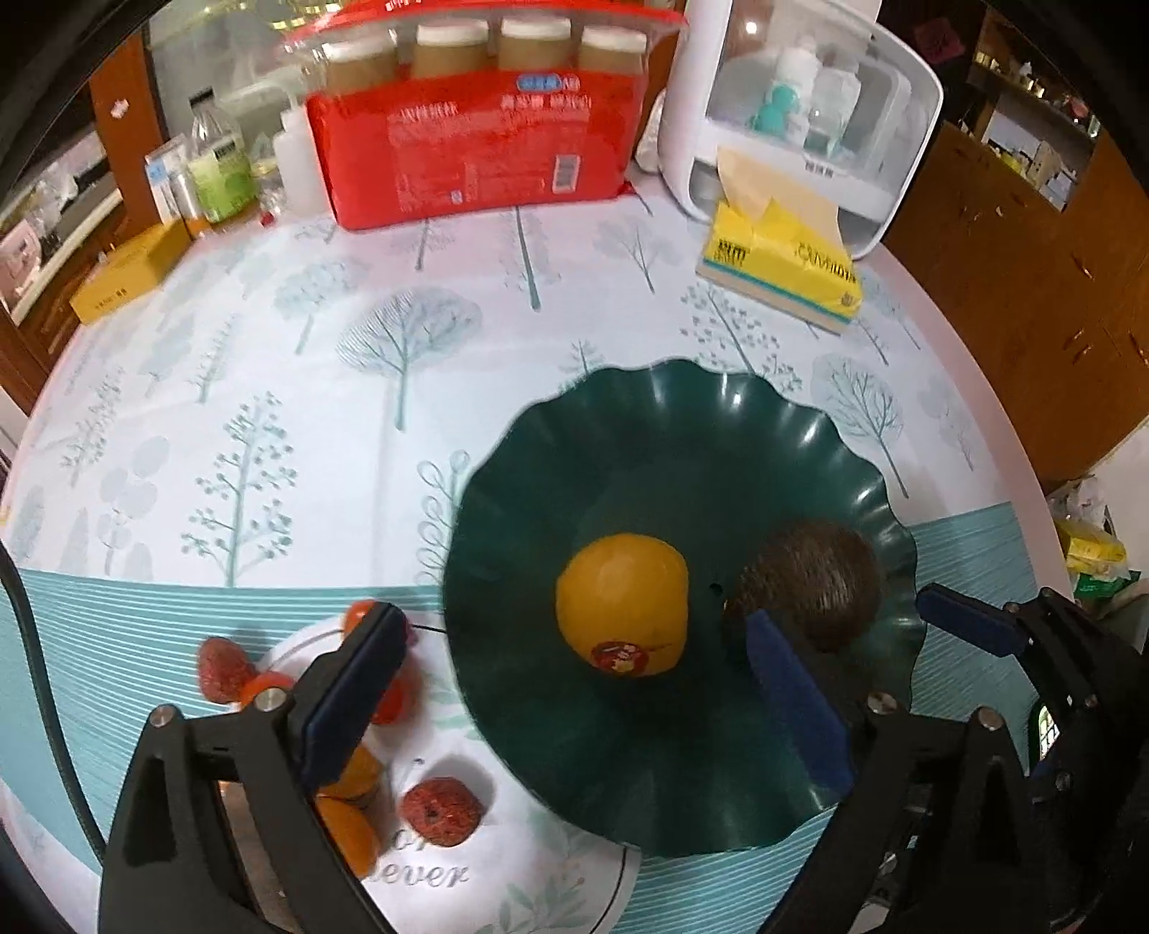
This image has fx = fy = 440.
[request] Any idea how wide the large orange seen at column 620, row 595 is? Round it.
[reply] 5 cm
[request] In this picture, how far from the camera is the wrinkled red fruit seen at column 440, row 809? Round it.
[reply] 12 cm
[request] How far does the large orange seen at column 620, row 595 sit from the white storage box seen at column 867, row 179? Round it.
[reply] 45 cm
